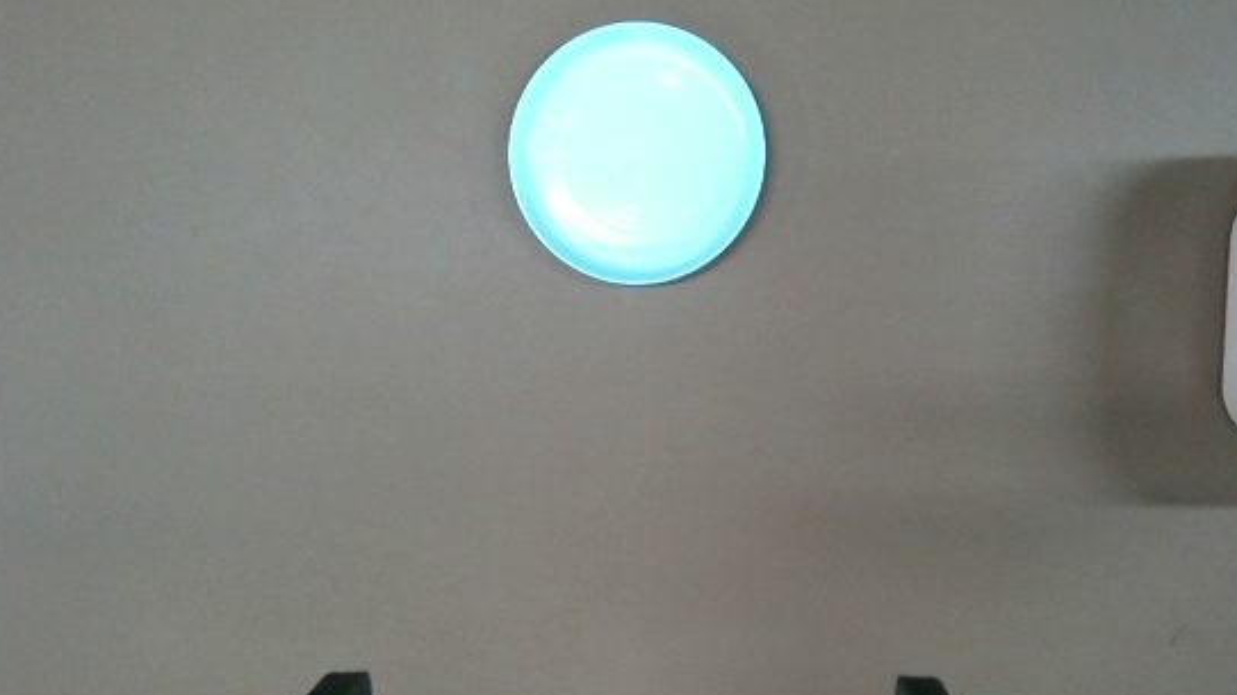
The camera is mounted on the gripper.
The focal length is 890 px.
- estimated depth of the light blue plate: 64.6 centimetres
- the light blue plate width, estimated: 18.5 centimetres
